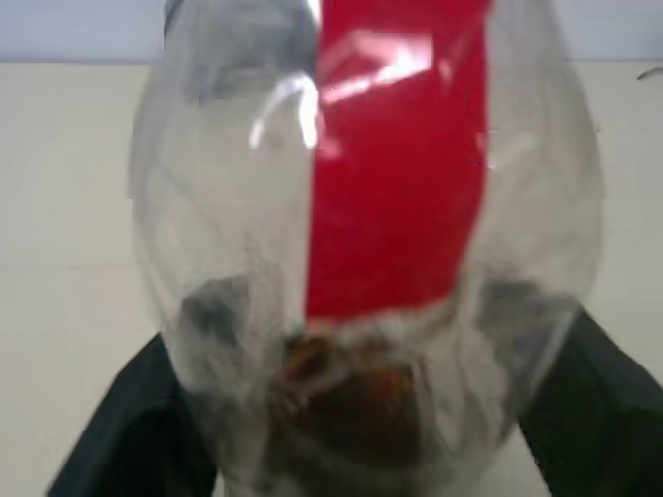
In camera coordinates, the spot at pixel 140,383 has a depth of 66 mm.
In camera coordinates, the spot at pixel 647,395 has a depth of 62 mm.
In this image, the depth of the spot at pixel 638,375 is roughly 65 mm.
The spot at pixel 140,383 and the spot at pixel 638,375 are 81 mm apart.
